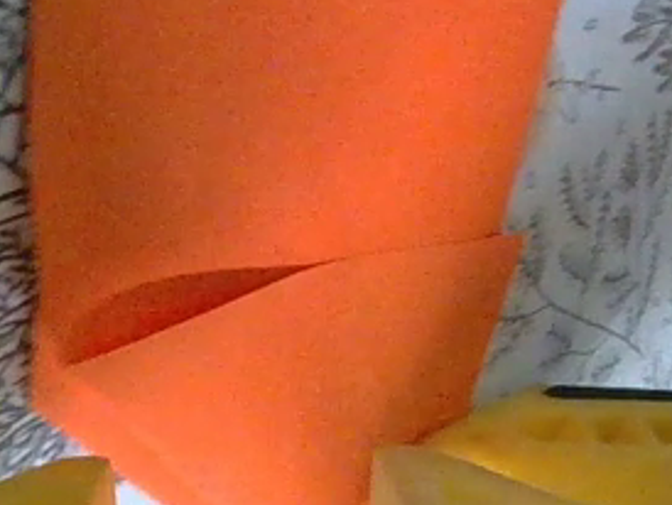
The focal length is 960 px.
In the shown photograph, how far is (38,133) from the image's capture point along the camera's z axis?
0.284 feet

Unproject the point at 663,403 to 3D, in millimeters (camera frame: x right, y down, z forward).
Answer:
(63, 29, 197)

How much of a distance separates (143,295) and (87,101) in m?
0.03

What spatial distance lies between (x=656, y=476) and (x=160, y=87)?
0.407 feet

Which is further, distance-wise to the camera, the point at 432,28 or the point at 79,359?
the point at 432,28

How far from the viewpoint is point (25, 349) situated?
0.315 feet

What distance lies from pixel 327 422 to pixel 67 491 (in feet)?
0.22

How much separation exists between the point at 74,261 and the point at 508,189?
3.75 inches

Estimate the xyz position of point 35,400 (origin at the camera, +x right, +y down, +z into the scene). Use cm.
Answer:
(-3.2, 1.6, 10.0)

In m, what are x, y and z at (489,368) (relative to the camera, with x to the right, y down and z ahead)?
(0.029, 0.022, 0.196)

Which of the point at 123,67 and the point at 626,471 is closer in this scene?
the point at 123,67

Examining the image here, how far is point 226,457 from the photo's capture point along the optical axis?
0.13m

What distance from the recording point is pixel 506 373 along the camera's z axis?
20.3 centimetres

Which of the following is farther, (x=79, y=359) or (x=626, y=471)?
(x=626, y=471)

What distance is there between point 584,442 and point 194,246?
101 millimetres

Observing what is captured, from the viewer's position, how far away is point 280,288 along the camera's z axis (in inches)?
4.94

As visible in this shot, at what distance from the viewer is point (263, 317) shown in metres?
0.12

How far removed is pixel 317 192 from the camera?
0.12 m

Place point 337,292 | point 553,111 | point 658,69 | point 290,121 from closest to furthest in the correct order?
point 290,121 < point 337,292 < point 553,111 < point 658,69

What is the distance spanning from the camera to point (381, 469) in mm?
90

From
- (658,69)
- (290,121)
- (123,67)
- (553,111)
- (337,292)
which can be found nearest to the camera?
(123,67)

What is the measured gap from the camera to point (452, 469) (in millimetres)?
89

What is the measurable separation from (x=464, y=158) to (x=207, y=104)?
6.0 centimetres
